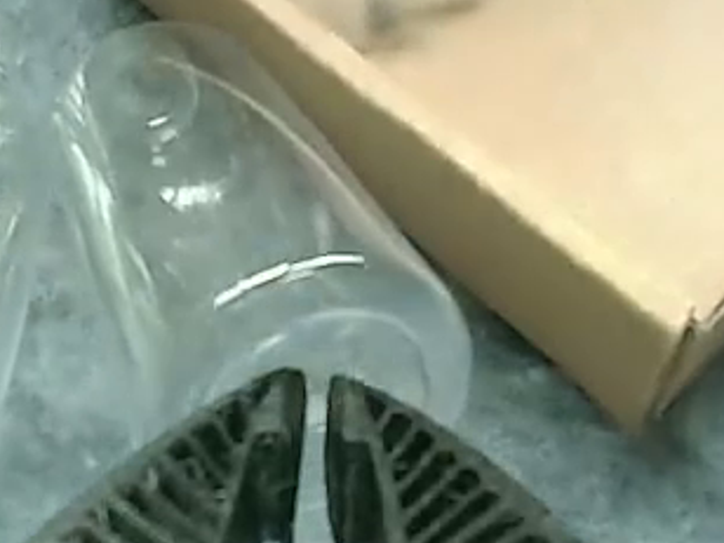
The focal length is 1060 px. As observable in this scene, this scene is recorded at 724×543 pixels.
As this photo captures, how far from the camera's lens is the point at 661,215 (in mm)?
191

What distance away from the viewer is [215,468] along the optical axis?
110 mm

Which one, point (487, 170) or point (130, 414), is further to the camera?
point (130, 414)

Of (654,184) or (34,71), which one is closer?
(654,184)

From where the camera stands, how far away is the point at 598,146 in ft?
0.65

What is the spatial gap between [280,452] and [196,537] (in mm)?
16

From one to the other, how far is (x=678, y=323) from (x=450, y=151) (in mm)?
40

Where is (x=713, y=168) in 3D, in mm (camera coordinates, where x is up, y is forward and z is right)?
(19, 194, 65)

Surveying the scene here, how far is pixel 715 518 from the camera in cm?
16.9

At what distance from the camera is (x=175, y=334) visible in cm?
18.4

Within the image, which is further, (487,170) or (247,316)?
(247,316)

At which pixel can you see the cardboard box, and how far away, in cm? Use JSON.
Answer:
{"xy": [389, 163], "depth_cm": 17.1}

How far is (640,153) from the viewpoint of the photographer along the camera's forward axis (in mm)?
197

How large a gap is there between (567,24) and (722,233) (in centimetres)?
5.4

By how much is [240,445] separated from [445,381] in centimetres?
7.2

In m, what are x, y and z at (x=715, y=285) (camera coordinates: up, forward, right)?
(-0.002, 0.184, 0.062)

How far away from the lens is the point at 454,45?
0.21 metres

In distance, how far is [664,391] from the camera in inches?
6.26
